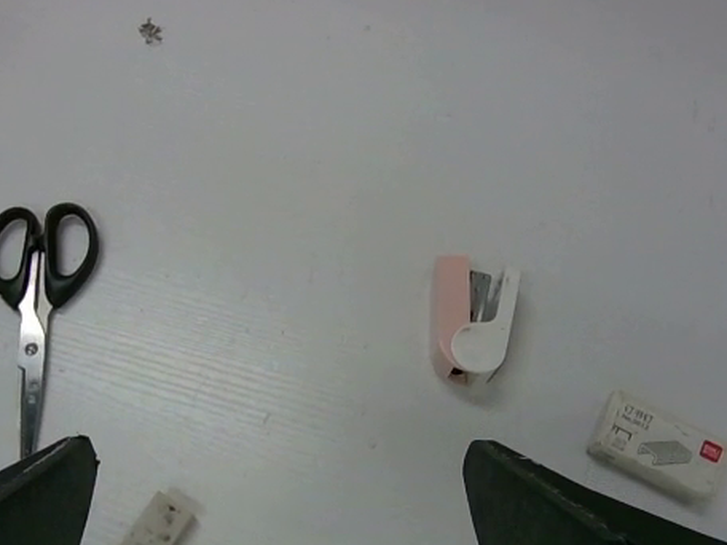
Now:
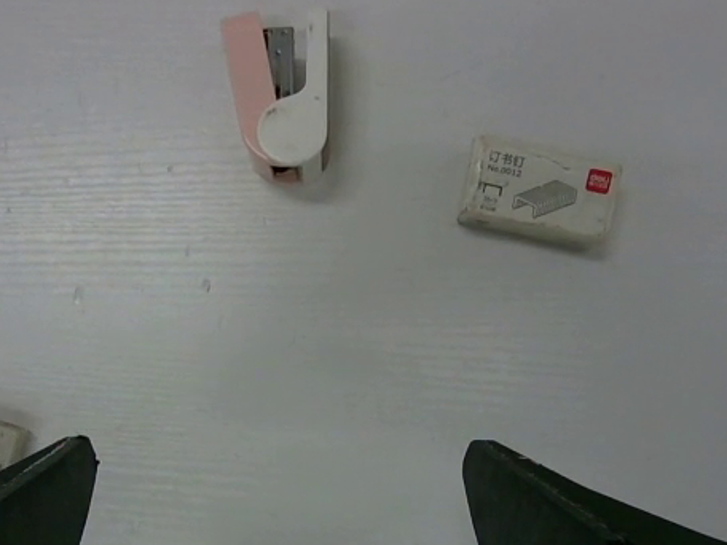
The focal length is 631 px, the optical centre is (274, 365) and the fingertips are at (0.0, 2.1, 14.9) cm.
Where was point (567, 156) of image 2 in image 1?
[687, 425]
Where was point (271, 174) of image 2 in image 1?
[448, 374]
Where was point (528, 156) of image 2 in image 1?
[656, 417]
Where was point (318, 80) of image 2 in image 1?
[506, 317]
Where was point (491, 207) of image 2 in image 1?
[620, 447]
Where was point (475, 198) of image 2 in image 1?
[609, 436]
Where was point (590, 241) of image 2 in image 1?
[697, 497]
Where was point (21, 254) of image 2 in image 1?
[232, 375]
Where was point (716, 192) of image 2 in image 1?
out of view
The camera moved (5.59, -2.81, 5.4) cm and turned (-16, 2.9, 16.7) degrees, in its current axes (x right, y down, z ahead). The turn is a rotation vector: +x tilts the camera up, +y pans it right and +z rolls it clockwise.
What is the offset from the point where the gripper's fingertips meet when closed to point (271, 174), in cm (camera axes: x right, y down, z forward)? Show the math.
Match in image 1: (448, 374)
Lens distortion: small
With the camera's turn undone = (448, 374) rotated by (16, -2.9, -16.7) degrees = (390, 149)
Shift in x = 390 - 271 = 119 px
Pixels from centre = 390 - 274 = 116 px
Depth = (focal length * move right - pixels from centre * move ahead) / shift = (631 * 5.59 - 116 * 5.4) / 119 = (3527.29 - 626.4) / 119 = 2900.89 / 119 = 24.4 cm
Right of the camera = (x - centre x) * depth / focal length = (271 - 274) * 24.4 / 631 = -0.1 cm
Down from the camera = (y - centre y) * depth / focal length = (174 - 365) * 24.4 / 631 = -7.4 cm
From the fingertips = (right, down, depth) - fingertips = (-0.1, -7.4, 24.4) - (0.0, 2.1, 14.9) = (-0.1, -9.5, 9.5) cm
If I closed now, would that point be between the fingertips? no
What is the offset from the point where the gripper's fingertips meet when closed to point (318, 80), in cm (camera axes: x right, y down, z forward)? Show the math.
Match in image 1: (506, 317)
Lens distortion: small
With the camera's turn undone = (506, 317) rotated by (16, -2.9, -16.7) degrees = (436, 70)
Shift in x = 436 - 318 = 118 px
Pixels from centre = 436 - 274 = 162 px
Depth = (focal length * move right - pixels from centre * move ahead) / shift = (631 * 5.59 - 162 * 5.4) / 118 = (3527.29 - 874.8) / 118 = 2652.49 / 118 = 22.5 cm
Right of the camera = (x - centre x) * depth / focal length = (318 - 274) * 22.5 / 631 = 1.6 cm
Down from the camera = (y - centre y) * depth / focal length = (80 - 365) * 22.5 / 631 = -10.2 cm
From the fingertips = (right, down, depth) - fingertips = (1.6, -10.2, 22.5) - (0.0, 2.1, 14.9) = (1.6, -12.3, 7.6) cm
If I closed now, would that point be between the fingertips? no
